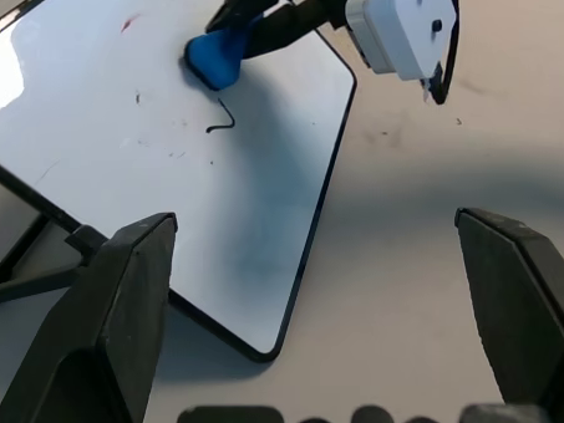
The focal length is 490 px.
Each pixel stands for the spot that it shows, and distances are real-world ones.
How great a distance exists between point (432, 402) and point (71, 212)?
20.5 cm

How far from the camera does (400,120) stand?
430 mm

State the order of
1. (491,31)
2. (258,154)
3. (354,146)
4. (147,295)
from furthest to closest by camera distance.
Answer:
(491,31) → (354,146) → (258,154) → (147,295)

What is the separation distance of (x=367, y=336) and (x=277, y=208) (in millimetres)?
96

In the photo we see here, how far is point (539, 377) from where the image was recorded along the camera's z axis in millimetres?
81

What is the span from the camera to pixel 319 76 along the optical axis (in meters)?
0.41

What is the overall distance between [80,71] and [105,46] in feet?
0.09

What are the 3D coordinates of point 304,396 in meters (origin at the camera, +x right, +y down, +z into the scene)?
(0.012, 0.095, 0.253)

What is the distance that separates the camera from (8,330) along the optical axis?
0.835ft

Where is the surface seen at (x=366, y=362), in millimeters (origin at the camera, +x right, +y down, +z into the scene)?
(47, 84, 271)

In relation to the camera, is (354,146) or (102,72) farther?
(354,146)

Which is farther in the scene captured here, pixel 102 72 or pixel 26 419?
pixel 102 72

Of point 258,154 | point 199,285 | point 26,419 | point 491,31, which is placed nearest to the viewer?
point 26,419

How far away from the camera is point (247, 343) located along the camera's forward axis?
10.16 inches

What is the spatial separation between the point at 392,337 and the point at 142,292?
212 mm

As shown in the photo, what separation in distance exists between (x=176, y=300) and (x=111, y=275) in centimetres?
15.1

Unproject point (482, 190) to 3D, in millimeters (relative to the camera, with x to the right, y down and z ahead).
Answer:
(155, -16, 377)

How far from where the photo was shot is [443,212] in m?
0.36

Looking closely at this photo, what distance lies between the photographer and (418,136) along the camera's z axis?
1.364 ft

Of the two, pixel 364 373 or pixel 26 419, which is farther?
pixel 364 373

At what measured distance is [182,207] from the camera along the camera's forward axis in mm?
264

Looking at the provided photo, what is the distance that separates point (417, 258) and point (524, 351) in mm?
244

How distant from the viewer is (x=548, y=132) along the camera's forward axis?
1.427ft
